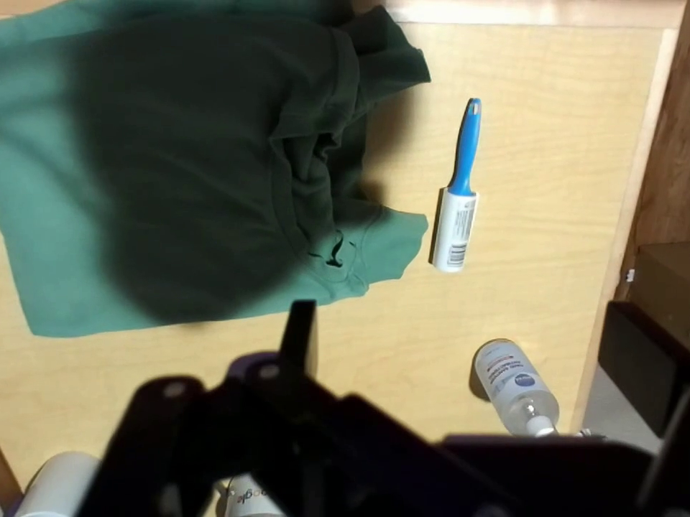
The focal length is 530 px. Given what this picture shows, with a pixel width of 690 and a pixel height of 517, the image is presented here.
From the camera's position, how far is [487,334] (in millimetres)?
580

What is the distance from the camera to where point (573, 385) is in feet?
2.043

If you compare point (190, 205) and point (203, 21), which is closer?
point (203, 21)

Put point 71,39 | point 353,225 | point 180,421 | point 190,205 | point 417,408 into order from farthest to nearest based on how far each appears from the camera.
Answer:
point 417,408, point 353,225, point 190,205, point 71,39, point 180,421

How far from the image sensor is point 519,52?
466 mm

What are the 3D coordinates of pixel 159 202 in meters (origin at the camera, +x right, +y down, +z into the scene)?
(-0.146, -0.044, 0.423)

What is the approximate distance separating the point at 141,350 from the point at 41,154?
0.224 m

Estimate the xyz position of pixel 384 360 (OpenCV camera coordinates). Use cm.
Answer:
(4.3, 11.2, 57.6)

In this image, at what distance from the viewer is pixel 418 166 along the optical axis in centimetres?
49.7

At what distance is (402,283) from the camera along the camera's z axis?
54.1 centimetres

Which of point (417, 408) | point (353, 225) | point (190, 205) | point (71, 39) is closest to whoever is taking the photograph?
point (71, 39)

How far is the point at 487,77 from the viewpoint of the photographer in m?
0.473

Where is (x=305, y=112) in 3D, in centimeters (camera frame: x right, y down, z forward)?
(-2.9, -11.0, 39.8)

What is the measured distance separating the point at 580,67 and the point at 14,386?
63.3cm

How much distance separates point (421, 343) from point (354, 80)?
29.9 centimetres

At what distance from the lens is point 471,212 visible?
491 millimetres

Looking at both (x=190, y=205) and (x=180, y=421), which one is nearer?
(x=180, y=421)

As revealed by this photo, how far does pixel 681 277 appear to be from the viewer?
1.381 m

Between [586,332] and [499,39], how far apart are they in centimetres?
34.0

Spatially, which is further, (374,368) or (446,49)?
(374,368)

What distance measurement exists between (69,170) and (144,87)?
3.41 inches

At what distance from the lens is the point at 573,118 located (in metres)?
0.497

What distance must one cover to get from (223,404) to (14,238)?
397 mm
